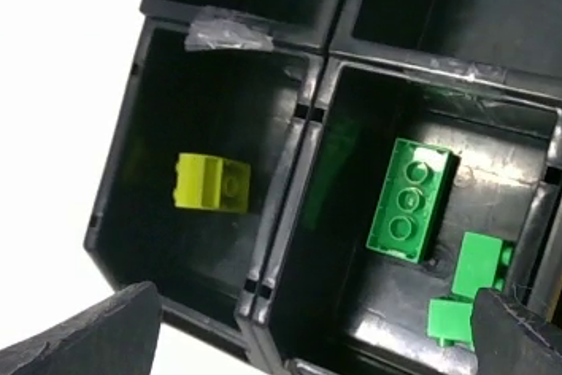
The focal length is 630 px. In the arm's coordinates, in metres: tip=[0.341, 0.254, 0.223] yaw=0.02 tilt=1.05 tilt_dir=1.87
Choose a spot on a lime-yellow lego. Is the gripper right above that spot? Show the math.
Lime-yellow lego: at (213, 182)
Spot straight below the gripper: (499, 297)
Error right in the image ≈ -0.157 m
Error up in the image ≈ 0.068 m
Image right, in the arm's axes = (cos(yaw), sin(yaw)) = (cos(0.02), sin(0.02)) = (1.000, 0.020)
Image up, in the arm's axes = (-sin(yaw), cos(yaw)) = (-0.020, 1.000)
Move = error right × image right + error up × image up = -0.157 × (1.000, 0.020) + 0.068 × (-0.020, 1.000) = (-0.158, 0.065) m
Target = tip + move = (0.341, 0.254) + (-0.158, 0.065) = (0.183, 0.319) m
Length of the move = √((-0.158)² + 0.065²) = 0.171 m
Lined up (within 0.02 m)? 0.171 ≥ 0.02, so no
